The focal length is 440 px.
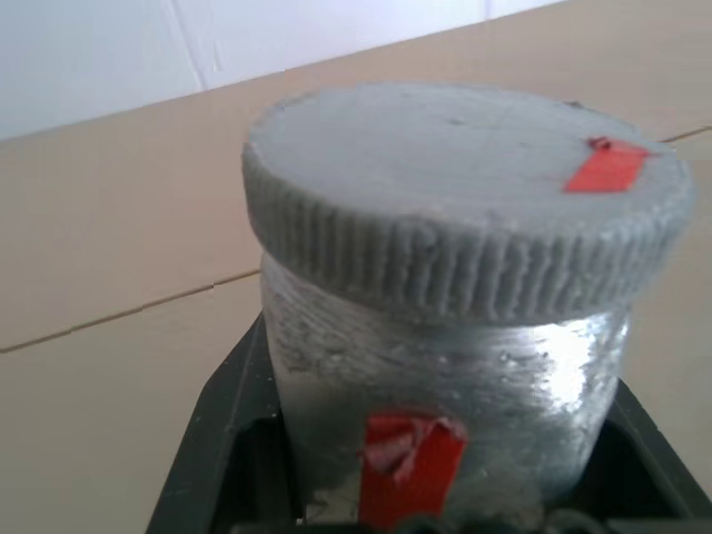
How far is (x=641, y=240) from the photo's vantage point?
48mm

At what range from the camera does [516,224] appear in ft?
0.154

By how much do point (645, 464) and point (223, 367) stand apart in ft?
0.202

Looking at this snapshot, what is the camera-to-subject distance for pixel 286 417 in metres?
0.061

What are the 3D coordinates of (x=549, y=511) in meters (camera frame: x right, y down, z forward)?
(0.027, 0.035, 0.062)

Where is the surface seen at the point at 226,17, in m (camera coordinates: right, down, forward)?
(-0.169, -0.324, 0.557)

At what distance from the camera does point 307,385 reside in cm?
5.7

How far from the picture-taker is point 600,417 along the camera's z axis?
0.060m

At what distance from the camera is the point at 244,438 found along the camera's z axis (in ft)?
0.192

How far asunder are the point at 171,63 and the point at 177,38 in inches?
1.28

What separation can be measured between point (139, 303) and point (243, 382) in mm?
201

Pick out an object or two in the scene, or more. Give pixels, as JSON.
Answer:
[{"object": "grey ribbed lid", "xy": [467, 189]}, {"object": "jar", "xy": [445, 379]}]

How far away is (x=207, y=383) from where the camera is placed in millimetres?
66

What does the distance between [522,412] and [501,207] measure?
0.026 m

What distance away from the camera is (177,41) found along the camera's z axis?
1.826ft
